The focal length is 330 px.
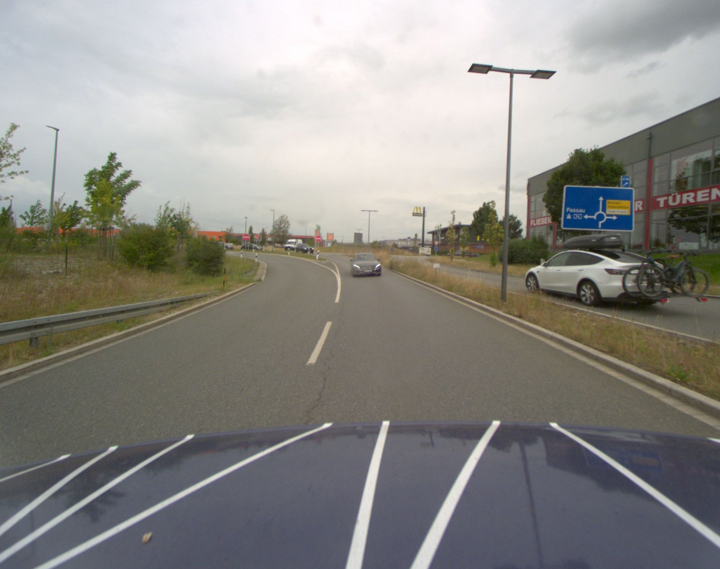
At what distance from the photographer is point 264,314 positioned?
9.55m

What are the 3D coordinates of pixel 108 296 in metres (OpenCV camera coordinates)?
(-8.38, 0.34, 11.80)

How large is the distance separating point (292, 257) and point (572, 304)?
124ft

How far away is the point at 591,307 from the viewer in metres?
9.27

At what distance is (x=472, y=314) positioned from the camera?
26.7ft

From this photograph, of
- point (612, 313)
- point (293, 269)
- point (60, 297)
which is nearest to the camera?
point (612, 313)

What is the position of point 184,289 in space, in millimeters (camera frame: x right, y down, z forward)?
(-7556, 177, 15026)

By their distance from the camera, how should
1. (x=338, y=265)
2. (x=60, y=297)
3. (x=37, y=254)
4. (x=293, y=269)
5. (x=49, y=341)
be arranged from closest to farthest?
(x=49, y=341) < (x=60, y=297) < (x=37, y=254) < (x=293, y=269) < (x=338, y=265)

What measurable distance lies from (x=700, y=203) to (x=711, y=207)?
919 millimetres

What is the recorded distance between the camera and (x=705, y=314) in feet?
19.6

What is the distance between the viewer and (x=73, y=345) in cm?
659

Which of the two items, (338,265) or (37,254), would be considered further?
(338,265)

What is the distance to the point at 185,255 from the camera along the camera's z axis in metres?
24.2

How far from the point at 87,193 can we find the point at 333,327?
2184 centimetres

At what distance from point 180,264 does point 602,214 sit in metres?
25.7

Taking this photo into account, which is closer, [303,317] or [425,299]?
[303,317]

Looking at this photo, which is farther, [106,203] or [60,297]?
[106,203]

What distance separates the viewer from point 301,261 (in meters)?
38.0

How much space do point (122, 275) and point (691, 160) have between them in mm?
37765

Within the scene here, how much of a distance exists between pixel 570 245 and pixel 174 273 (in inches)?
1640

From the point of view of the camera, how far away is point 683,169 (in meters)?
22.7

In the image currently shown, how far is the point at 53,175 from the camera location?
70.5 feet

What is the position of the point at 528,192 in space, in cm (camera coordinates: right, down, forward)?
(2521, -1366, 4559)
